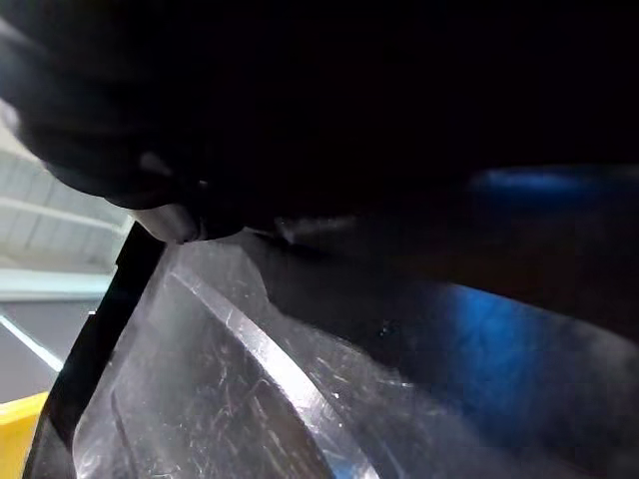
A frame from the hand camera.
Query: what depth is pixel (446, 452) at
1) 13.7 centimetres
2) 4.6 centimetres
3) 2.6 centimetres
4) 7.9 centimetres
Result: 4
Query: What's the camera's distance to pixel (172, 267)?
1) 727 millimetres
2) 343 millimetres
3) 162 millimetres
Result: 3
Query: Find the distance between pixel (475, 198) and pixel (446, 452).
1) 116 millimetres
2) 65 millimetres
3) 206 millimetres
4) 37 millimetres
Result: 2
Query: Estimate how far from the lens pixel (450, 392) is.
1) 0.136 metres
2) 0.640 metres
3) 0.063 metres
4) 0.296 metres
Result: 3
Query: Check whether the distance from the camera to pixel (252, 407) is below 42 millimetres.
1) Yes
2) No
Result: 2
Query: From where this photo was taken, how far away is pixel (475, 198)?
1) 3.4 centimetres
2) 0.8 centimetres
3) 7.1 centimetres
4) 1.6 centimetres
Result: 3
